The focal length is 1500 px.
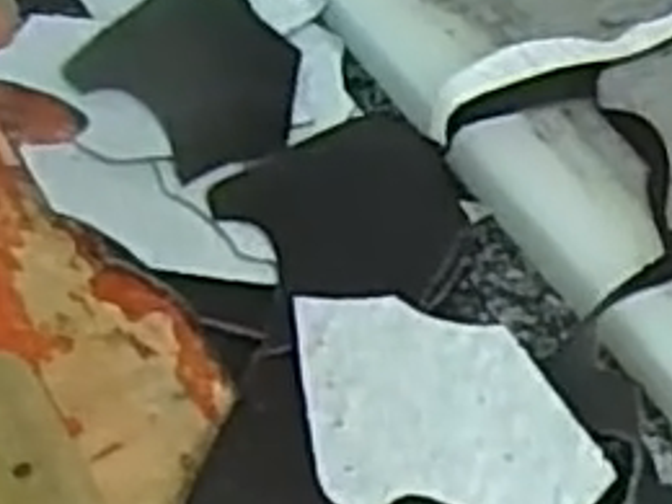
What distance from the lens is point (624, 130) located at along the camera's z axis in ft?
2.005

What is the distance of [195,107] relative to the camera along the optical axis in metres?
0.662

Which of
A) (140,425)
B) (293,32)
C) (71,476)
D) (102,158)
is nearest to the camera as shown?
(71,476)

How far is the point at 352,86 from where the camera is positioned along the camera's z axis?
0.679 metres

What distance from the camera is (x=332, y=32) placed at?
705mm

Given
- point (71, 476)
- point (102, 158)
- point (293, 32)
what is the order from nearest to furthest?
point (71, 476) < point (102, 158) < point (293, 32)

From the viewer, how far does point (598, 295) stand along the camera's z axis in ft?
1.867

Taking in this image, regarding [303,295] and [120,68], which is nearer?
[303,295]

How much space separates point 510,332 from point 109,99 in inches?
8.12

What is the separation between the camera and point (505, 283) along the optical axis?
0.605m

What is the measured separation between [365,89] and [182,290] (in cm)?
14.9

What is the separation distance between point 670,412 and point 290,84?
234mm

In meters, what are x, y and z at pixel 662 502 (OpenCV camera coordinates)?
(0.117, 0.090, 0.534)

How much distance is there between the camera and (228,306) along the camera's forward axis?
58.4 centimetres

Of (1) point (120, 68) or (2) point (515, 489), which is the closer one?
(2) point (515, 489)

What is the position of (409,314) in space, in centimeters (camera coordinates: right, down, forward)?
(2.9, 2.4, 58.9)

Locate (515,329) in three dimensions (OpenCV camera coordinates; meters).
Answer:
(0.071, 0.031, 0.587)

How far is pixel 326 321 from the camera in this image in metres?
0.577

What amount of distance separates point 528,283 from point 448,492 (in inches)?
4.29

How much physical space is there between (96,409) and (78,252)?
2.95 inches

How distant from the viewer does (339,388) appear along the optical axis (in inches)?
21.98

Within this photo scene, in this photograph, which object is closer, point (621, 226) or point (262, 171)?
point (621, 226)

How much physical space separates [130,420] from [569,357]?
0.541 feet
